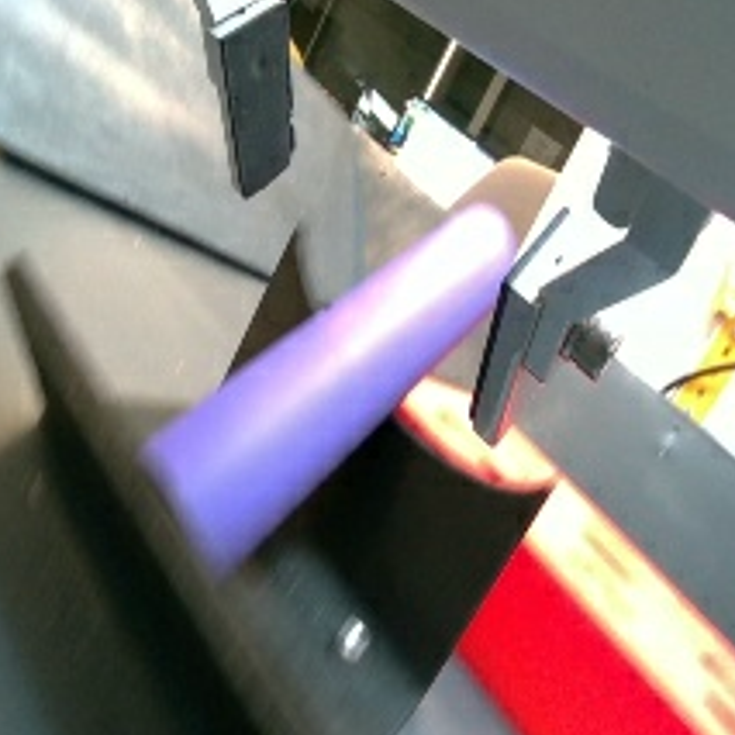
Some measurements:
The camera sees pixel (43, 429) at a depth of 15.5 cm.
Of pixel (353, 488) and pixel (60, 374), the camera is closer to pixel (60, 374).
In this photo, of pixel (308, 136) and pixel (236, 436), the one closer to the camera is pixel (236, 436).
Relative to the camera, pixel (357, 60) sits at a depth of 363.2 cm.
